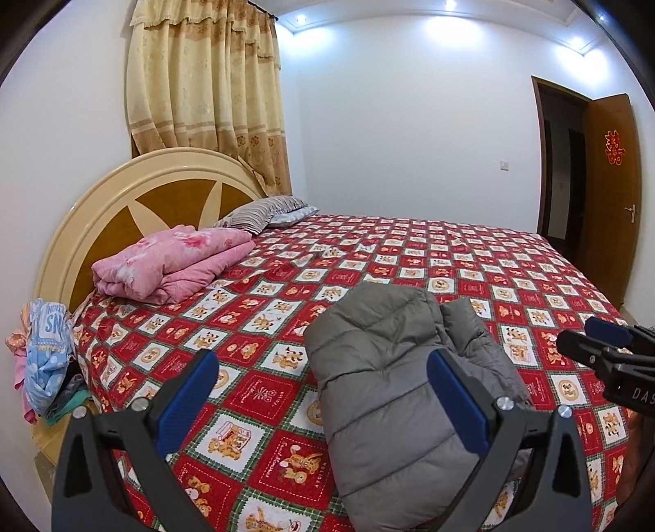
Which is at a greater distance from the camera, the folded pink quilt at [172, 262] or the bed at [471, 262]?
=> the bed
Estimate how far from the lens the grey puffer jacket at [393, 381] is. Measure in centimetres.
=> 25 centimeters
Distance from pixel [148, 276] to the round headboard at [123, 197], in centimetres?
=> 60 centimeters
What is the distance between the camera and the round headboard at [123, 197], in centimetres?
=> 82 centimeters
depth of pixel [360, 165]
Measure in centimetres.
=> 224 centimeters
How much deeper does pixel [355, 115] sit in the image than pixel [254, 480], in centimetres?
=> 183 centimeters
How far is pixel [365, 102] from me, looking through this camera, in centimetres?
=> 195 centimeters
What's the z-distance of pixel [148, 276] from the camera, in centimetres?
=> 57 centimeters
